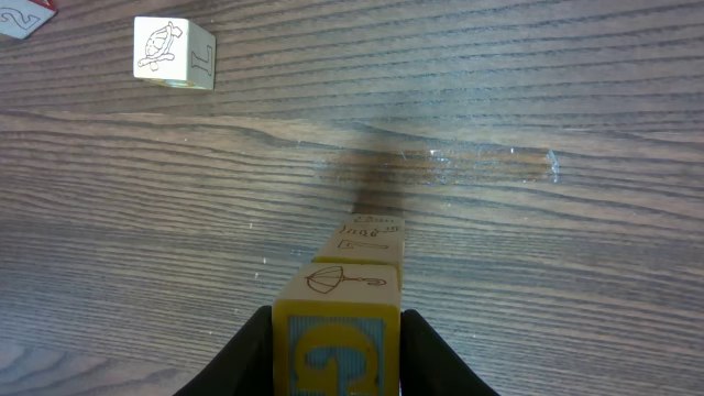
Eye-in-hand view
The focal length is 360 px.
Measure the sideways offset of the yellow cube @ (336, 319) from the jaws.
Answer:
left by 0.3 centimetres
If the end effector travels 5 centimetres straight along where it's pointed, does it stop short of the turtle drawing @ (160, 42)? Yes or no?
Answer:
yes
pointing at the turtle drawing @ (160, 42): required horizontal and vertical move
Answer:
left by 9.7 centimetres, then up by 6.8 centimetres
